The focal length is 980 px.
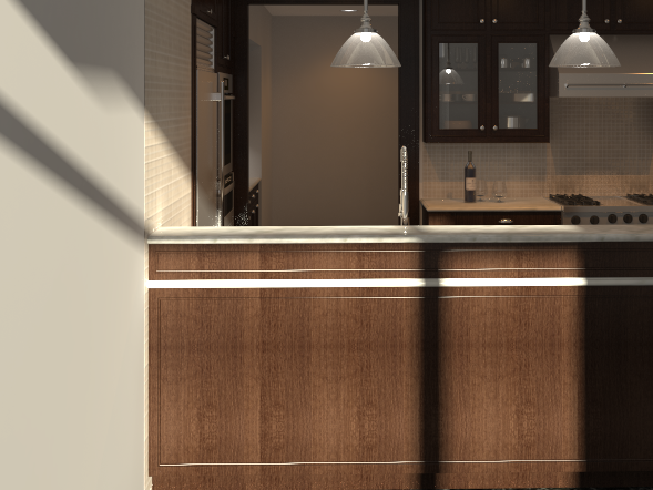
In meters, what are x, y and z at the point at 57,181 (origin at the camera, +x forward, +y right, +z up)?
(2.80, -0.76, 0.18)

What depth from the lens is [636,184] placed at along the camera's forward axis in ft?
24.3

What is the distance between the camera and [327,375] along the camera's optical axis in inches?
167

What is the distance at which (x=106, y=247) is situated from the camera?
135 inches

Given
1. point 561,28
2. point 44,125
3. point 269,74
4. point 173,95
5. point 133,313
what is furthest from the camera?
point 269,74

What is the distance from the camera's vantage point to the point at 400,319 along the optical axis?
4.20m

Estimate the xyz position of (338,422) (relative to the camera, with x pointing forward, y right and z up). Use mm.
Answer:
(4265, 54, -732)

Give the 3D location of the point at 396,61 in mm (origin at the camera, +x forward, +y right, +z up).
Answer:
(4238, 306, 801)

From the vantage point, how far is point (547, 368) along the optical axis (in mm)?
4220

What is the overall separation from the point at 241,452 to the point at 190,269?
792 millimetres

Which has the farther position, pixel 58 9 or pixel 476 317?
pixel 476 317

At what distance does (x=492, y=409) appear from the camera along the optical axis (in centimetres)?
425

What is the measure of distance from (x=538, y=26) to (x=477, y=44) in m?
0.47

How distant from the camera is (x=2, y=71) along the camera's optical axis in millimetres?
2313

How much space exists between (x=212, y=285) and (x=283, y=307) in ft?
1.02

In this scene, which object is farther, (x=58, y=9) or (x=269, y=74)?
(x=269, y=74)

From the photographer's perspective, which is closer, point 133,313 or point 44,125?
point 44,125

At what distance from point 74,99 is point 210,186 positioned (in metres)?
3.10

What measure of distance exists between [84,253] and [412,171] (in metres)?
4.52

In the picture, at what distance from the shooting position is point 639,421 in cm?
425

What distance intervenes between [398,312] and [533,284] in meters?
0.58

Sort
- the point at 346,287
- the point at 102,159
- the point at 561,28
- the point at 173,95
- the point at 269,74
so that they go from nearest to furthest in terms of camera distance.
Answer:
1. the point at 102,159
2. the point at 346,287
3. the point at 173,95
4. the point at 561,28
5. the point at 269,74

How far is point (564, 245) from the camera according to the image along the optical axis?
413 cm
